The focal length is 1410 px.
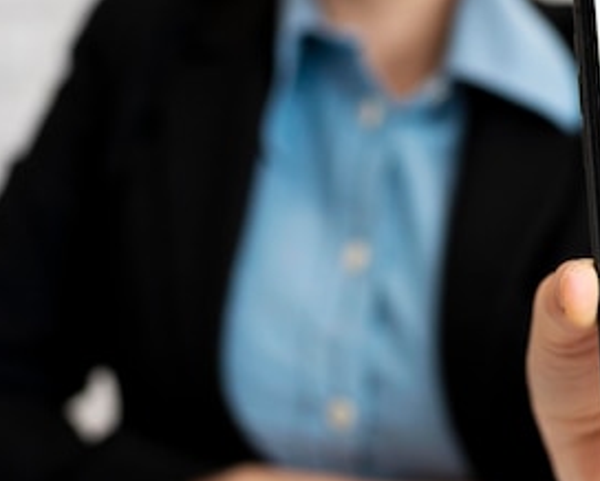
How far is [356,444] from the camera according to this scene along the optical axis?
0.83m

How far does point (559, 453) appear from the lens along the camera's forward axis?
1.66 ft

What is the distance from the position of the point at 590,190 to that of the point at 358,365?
42 cm

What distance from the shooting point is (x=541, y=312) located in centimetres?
45

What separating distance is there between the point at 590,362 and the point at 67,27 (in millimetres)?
1130

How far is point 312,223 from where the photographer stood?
858 mm

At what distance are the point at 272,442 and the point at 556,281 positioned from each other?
457 mm

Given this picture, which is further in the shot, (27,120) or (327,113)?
(27,120)

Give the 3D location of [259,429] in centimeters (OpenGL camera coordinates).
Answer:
(-2, -11, -86)

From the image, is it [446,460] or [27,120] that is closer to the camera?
[446,460]

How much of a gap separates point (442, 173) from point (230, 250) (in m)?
0.13

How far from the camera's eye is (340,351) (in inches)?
32.7

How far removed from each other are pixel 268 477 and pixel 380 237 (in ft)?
0.53

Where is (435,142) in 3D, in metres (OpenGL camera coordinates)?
(0.08, 0.06, -0.85)

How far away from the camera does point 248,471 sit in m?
0.77

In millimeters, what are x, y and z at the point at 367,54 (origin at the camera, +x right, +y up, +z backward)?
(43, 118, -890)

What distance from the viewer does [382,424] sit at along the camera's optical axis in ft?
2.71

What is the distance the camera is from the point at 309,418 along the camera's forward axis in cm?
84

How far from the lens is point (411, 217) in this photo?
830 millimetres

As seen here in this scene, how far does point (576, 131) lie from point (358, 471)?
24 centimetres
